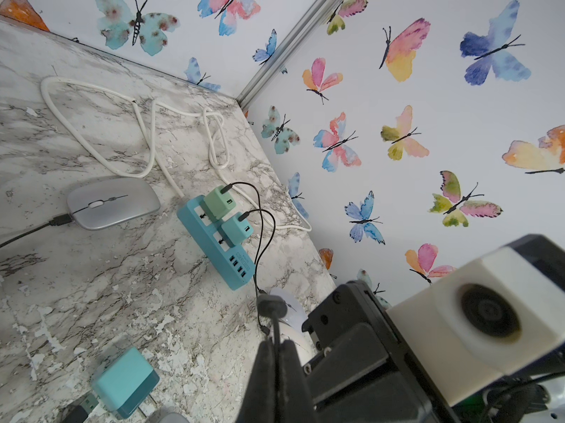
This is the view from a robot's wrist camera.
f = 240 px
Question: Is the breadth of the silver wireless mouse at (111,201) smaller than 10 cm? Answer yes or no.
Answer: Yes.

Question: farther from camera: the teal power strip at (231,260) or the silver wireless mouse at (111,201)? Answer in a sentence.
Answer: The teal power strip sits farther back.

